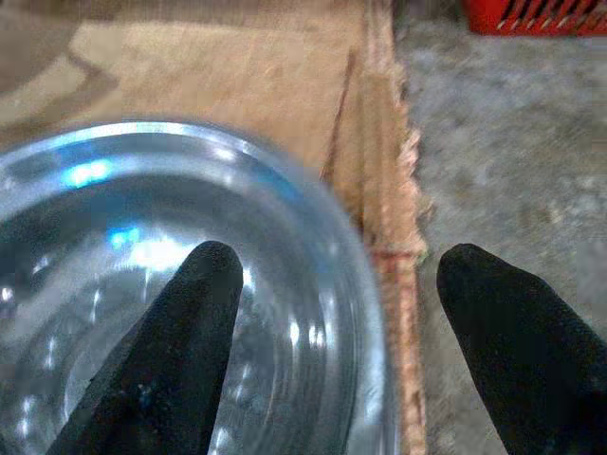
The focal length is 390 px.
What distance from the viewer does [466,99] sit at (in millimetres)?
223

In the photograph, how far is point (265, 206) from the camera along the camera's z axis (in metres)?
0.144

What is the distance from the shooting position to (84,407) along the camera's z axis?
0.057 meters

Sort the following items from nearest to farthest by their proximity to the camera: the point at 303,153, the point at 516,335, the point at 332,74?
the point at 516,335 < the point at 303,153 < the point at 332,74

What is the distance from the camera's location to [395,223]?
0.163 meters

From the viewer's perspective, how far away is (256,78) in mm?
219

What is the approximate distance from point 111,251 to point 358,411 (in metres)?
0.112

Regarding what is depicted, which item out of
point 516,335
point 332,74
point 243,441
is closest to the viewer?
point 516,335

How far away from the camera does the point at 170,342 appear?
0.063m

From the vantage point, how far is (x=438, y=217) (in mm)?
178

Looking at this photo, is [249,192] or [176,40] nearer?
[249,192]

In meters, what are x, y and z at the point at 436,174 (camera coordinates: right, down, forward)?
(0.066, -0.025, 0.192)

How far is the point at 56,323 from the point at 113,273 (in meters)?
0.026

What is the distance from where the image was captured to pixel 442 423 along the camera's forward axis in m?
0.128

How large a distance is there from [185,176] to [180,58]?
0.379 feet

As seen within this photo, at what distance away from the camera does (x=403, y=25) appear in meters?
0.265

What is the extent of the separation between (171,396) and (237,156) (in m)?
0.099

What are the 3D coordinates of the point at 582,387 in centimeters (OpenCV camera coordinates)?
(4.0, 2.4, 5.6)

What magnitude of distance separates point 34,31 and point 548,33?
0.333 metres

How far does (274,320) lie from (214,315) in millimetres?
63

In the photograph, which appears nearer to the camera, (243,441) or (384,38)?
(243,441)

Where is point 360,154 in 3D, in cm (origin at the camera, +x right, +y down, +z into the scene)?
(2.8, -3.5, 18.8)

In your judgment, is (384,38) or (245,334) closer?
(245,334)
